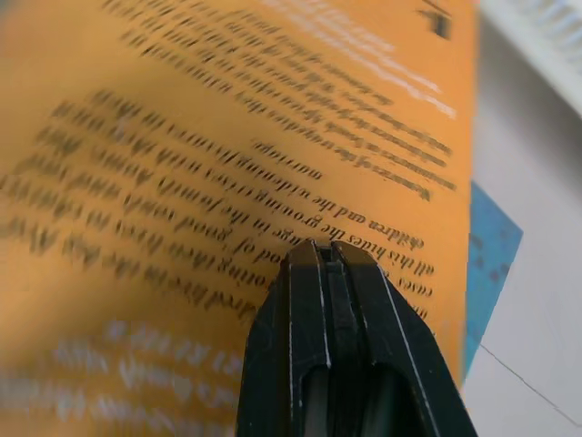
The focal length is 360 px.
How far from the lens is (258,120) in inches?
4.33

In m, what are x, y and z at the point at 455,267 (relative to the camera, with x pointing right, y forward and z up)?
(0.056, 0.118, -0.016)

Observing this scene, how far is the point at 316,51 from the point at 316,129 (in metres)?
0.030

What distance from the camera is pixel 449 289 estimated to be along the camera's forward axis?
114 millimetres

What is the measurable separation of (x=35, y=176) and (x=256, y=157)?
0.179 feet

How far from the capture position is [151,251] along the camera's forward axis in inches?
3.37

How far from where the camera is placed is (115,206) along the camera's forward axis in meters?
0.086

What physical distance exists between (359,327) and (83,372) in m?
0.056

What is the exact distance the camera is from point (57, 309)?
0.244 feet

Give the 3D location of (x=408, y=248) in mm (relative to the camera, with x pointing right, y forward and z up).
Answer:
(39, 113, -10)

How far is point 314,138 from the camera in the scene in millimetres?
114

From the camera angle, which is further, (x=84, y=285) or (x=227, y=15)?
(x=227, y=15)

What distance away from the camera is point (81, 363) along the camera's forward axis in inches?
2.86

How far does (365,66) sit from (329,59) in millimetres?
14

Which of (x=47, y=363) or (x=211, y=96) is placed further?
(x=211, y=96)

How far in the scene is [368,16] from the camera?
13.5 cm

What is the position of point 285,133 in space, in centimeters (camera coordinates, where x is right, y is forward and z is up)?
(0.0, 11.1, 2.6)

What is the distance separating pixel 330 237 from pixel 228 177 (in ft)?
0.112

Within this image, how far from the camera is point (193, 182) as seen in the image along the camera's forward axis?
0.310 ft

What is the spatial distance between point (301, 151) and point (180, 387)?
0.235 ft

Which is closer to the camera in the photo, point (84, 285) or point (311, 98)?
point (84, 285)
